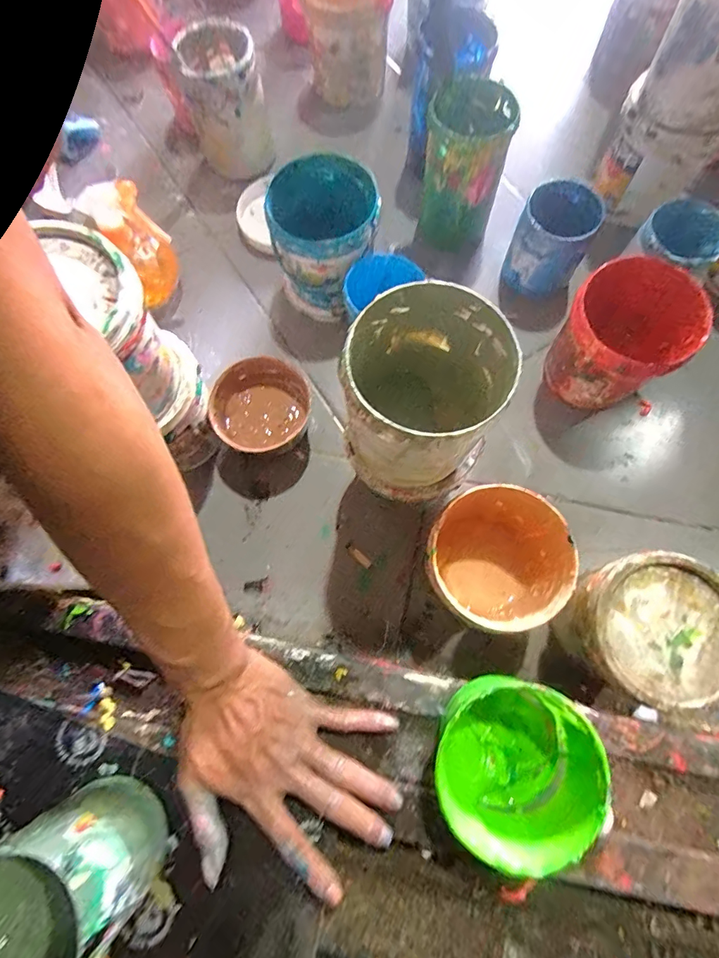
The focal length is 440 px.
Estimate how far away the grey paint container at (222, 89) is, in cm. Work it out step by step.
Edges: (205, 18), (238, 181)
Actual size ≈ 22.7 cm
Size in the image = √((238 - 205)² + (181 - 18)²) = 166 px
Distance = focal length · actual size / size in the image = 440 · 22.7 / 166 = 60.2 cm
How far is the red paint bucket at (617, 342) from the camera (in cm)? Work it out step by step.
Edges: (542, 379), (704, 288)
Actual size ≈ 21.0 cm
Size in the image = √((704 - 542)² + (379 - 288)²) = 186 px
Distance = focal length · actual size / size in the image = 440 · 21.0 / 186 = 49.7 cm
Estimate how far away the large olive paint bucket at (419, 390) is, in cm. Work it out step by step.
Edges: (429, 279), (429, 499)
Actual size ≈ 17.3 cm
Size in the image = 499 - 279 = 220 px
Distance = focal length · actual size / size in the image = 440 · 17.3 / 220 = 34.6 cm
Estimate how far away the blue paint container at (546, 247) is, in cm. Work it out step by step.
Edges: (581, 182), (519, 294)
Actual size ≈ 15.8 cm
Size in the image = √((581 - 519)² + (294 - 182)²) = 128 px
Distance = focal length · actual size / size in the image = 440 · 15.8 / 128 = 54.3 cm
